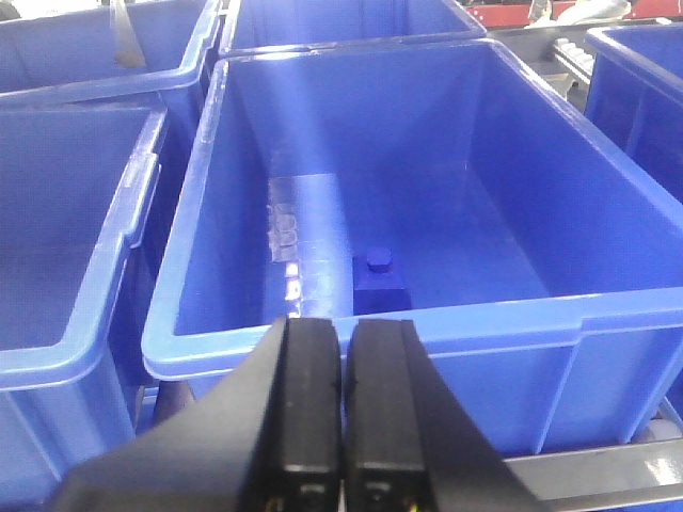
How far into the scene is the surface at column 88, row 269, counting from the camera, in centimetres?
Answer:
About 34.3cm.
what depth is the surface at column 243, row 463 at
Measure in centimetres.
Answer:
About 6.4cm.
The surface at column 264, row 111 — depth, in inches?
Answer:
About 27.2in.
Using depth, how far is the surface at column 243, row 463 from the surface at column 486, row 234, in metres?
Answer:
About 0.584m.
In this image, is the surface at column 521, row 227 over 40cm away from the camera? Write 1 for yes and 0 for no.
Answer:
1
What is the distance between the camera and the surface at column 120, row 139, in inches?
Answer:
About 22.0in.
